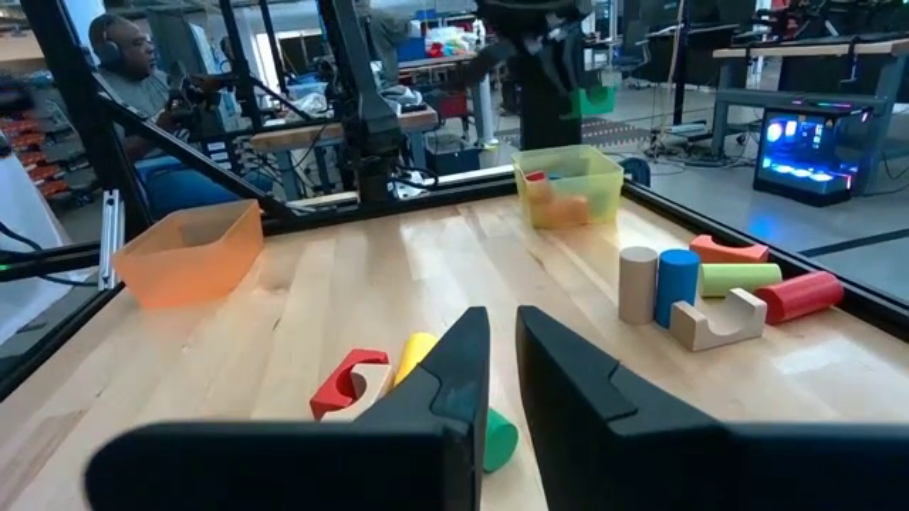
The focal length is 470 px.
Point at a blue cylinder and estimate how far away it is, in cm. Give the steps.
Pixel: (679, 261)
Edge pixels: (658, 286), (694, 290)
Size in pixels = sqrt((694 - 658)**2 + (290 - 286)**2) = 36 px
Actual size ~ 2.7 cm
Depth = focal length * actual size / size in pixels = 470 * 2.7 / 36 = 35.2 cm
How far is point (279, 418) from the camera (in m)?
0.342
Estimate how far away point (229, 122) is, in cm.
199.3
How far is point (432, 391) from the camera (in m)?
0.067
